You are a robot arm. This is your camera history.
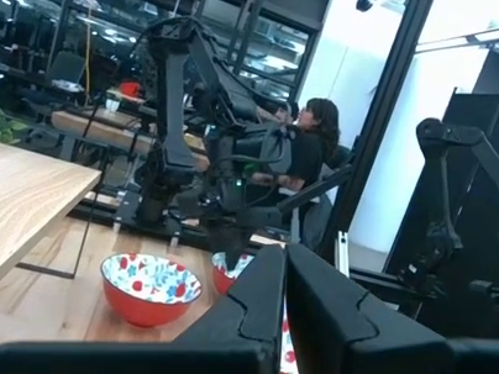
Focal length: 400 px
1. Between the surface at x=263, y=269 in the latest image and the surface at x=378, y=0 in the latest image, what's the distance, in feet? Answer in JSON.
{"estimate_ft": 14.4}
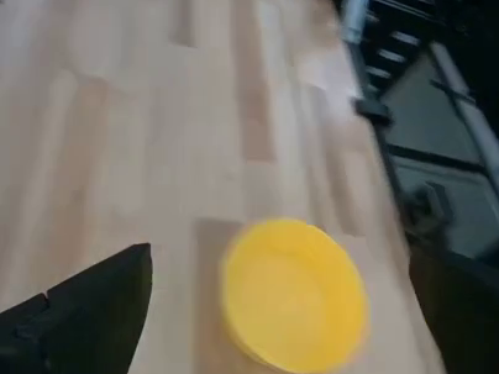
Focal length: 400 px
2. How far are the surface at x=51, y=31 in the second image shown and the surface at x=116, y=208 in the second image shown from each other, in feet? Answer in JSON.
{"estimate_ft": 0.7}
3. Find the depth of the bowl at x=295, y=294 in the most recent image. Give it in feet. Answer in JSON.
{"estimate_ft": 1.1}
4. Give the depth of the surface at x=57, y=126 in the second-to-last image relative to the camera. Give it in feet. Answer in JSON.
{"estimate_ft": 6.7}
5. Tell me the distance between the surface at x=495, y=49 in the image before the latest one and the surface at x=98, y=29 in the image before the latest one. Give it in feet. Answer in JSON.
{"estimate_ft": 11.6}
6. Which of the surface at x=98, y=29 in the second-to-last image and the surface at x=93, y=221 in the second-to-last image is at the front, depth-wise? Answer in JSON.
{"estimate": "surface at x=93, y=221 in the second-to-last image"}
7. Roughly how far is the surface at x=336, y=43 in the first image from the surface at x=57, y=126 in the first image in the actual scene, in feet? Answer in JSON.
{"estimate_ft": 9.5}
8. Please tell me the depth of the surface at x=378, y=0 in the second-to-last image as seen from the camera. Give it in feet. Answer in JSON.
{"estimate_ft": 12.7}
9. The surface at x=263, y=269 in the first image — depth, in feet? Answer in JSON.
{"estimate_ft": 0.3}
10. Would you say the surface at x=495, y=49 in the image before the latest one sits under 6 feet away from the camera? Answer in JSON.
{"estimate": false}
